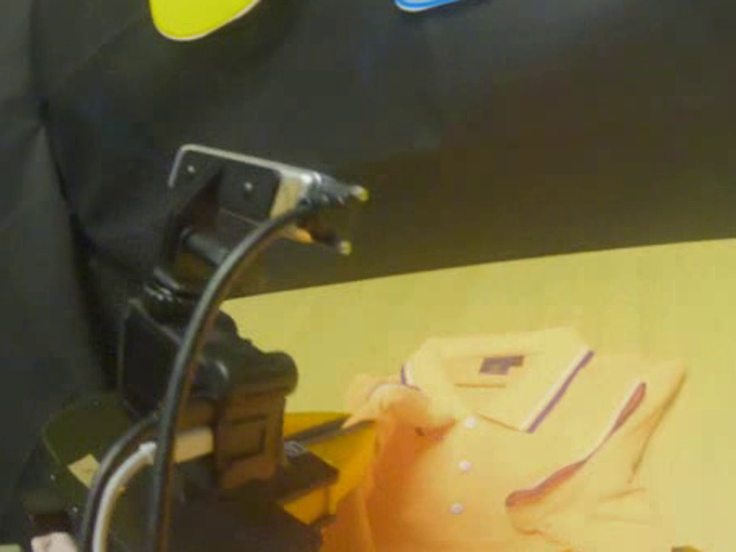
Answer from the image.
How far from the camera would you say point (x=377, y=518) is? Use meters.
0.360 m.
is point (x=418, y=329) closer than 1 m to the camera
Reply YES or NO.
YES.
